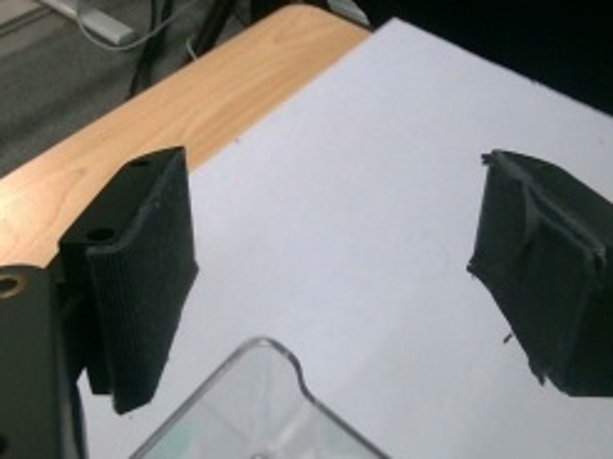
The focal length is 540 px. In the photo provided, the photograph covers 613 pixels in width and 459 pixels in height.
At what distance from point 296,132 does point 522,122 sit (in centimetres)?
15.8

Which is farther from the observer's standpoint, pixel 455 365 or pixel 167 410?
pixel 455 365

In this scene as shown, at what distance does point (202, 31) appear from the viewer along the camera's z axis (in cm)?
130.6

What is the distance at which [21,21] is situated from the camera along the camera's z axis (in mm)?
1525

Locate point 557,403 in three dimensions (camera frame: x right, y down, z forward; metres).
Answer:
(0.115, 0.080, 0.246)

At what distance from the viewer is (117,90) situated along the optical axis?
1392 millimetres

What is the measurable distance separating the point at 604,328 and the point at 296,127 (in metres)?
0.287

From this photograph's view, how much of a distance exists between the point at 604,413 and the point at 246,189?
214 mm

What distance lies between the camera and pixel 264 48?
0.442 meters

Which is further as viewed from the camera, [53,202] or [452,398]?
[53,202]

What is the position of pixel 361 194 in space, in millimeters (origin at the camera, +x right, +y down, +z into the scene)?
(32, -20, 320)

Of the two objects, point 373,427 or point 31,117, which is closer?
point 373,427

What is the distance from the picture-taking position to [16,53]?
4.774 feet

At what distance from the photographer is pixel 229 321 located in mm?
260

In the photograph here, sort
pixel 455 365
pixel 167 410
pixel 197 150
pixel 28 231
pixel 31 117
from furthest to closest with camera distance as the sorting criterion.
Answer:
pixel 31 117 > pixel 197 150 > pixel 28 231 > pixel 455 365 > pixel 167 410

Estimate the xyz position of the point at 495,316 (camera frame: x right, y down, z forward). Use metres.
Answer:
(0.096, 0.044, 0.273)

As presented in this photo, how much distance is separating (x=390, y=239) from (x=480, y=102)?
14.9cm

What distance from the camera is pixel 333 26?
0.472 metres

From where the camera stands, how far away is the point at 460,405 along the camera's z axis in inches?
9.52

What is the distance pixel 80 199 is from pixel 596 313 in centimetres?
30.7

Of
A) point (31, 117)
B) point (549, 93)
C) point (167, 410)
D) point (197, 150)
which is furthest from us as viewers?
point (31, 117)

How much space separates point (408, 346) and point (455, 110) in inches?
7.52

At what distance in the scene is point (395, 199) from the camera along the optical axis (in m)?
0.319
